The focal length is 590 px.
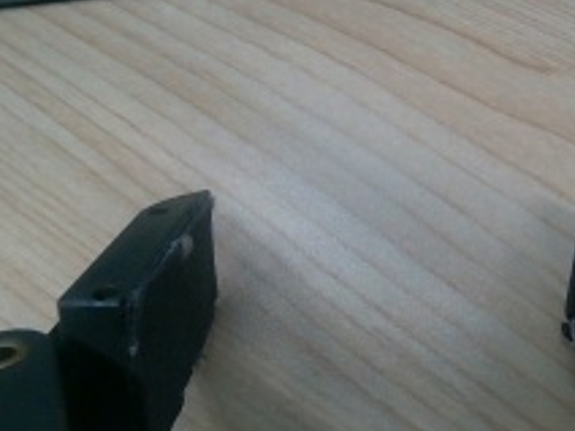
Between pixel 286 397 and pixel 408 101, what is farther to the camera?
pixel 408 101

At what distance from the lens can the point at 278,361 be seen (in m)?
0.10

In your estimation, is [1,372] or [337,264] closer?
[1,372]

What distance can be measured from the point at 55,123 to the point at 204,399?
7.0 centimetres

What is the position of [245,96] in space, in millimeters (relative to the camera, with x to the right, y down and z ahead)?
(-9, -26, 131)

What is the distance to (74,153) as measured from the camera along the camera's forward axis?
0.13m

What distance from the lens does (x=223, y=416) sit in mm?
98

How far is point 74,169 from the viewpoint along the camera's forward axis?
0.12 metres

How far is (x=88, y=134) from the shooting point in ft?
0.42

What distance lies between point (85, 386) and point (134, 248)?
17mm

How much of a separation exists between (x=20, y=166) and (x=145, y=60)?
36 millimetres

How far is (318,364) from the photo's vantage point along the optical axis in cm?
10.1

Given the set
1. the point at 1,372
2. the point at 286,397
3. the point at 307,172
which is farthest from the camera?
the point at 307,172

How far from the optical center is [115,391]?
63 millimetres

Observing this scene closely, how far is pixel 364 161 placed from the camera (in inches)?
4.74

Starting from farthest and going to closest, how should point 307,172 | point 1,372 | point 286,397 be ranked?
point 307,172 → point 286,397 → point 1,372

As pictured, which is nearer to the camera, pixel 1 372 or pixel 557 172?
pixel 1 372

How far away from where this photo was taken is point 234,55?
0.14 meters

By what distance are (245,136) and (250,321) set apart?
0.133ft

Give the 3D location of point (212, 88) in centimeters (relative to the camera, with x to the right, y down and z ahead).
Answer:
(-1.6, -2.8, 13.3)

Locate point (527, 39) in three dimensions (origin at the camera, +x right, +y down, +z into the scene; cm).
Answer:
(5.7, -4.2, 13.4)
